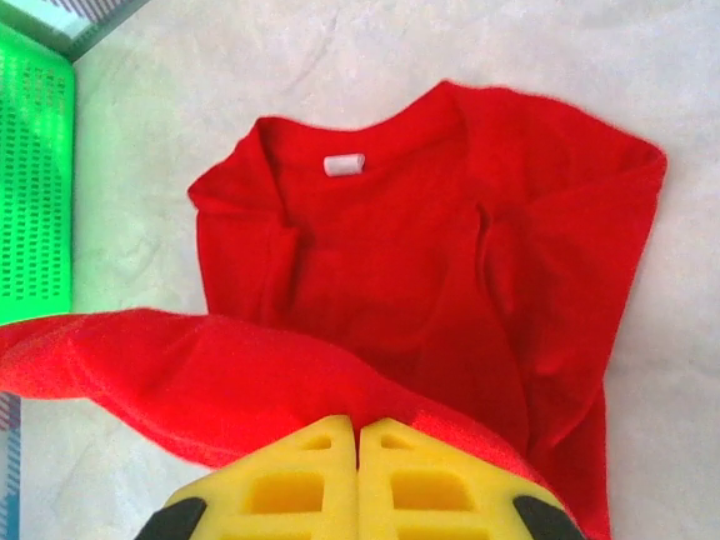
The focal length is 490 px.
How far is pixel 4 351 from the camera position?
0.218 metres

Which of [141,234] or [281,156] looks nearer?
[281,156]

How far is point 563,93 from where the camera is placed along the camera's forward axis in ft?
0.738

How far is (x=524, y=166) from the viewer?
0.747 ft

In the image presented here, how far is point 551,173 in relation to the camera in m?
0.220

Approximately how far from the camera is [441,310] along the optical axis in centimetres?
24.8

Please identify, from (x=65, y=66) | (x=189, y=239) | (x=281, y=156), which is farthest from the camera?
(x=65, y=66)

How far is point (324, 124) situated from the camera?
31.3 centimetres

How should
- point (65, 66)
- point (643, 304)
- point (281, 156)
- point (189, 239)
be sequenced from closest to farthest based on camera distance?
1. point (643, 304)
2. point (281, 156)
3. point (189, 239)
4. point (65, 66)

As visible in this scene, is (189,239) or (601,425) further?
(189,239)

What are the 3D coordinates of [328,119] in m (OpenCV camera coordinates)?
(-0.020, -0.096, 0.311)

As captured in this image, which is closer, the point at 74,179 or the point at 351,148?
the point at 351,148

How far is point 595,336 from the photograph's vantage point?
208 mm

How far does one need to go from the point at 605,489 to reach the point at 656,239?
105mm

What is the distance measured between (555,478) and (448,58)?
0.212 m

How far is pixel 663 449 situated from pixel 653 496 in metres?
0.020

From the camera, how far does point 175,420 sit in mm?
124

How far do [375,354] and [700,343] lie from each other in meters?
0.150

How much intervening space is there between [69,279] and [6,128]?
161 millimetres

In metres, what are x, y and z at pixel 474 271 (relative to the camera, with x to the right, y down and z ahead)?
(0.055, 0.001, 0.239)

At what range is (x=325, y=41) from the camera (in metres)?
0.315

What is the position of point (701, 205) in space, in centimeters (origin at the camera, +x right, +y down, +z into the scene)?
(13.4, -2.5, 19.3)

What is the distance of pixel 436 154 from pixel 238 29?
21.4cm
